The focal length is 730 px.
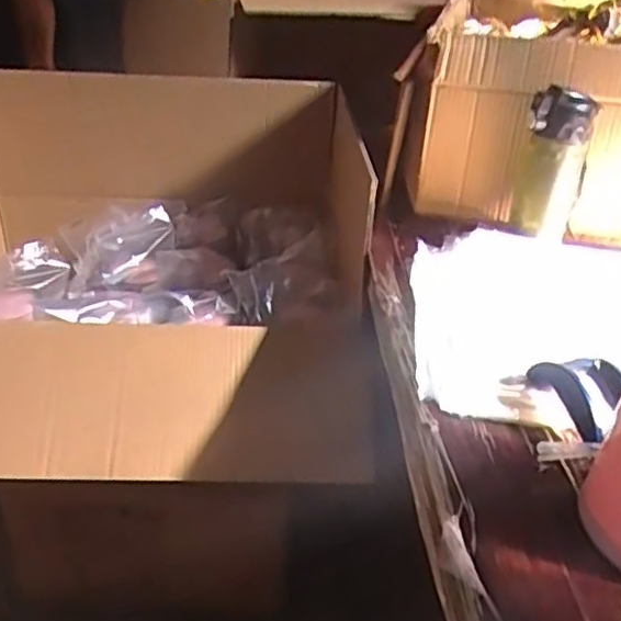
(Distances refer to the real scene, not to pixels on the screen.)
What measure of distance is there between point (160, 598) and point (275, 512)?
0.25 metres

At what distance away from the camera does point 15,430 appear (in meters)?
0.92

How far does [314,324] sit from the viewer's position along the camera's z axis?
3.476 ft

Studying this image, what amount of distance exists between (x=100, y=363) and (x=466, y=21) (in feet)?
3.27

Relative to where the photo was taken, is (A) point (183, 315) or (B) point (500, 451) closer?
(B) point (500, 451)

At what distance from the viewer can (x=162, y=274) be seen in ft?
3.88

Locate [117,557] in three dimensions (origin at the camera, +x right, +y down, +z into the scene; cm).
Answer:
(-31.6, 40.7, 118.1)

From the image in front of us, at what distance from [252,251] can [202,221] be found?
0.13 m

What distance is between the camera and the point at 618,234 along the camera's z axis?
3.283ft

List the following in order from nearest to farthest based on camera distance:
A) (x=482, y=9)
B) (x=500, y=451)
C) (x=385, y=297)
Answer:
(x=500, y=451) → (x=385, y=297) → (x=482, y=9)

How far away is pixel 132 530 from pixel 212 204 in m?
0.60

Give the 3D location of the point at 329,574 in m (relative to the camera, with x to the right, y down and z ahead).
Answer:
(0.030, 0.412, 1.132)

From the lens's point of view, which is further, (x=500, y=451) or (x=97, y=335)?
(x=97, y=335)

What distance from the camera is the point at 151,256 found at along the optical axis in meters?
1.18

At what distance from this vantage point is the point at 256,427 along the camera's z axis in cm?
93.4

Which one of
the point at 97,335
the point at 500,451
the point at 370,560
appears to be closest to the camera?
the point at 500,451

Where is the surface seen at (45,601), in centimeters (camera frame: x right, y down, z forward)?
(-44.6, 49.0, 120.3)

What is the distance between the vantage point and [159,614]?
119.0 cm

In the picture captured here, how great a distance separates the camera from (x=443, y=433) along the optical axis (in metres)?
0.69

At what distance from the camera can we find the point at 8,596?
121.4cm

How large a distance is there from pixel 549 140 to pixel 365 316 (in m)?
0.33

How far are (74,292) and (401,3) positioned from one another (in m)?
1.27

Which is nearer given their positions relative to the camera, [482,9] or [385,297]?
[385,297]
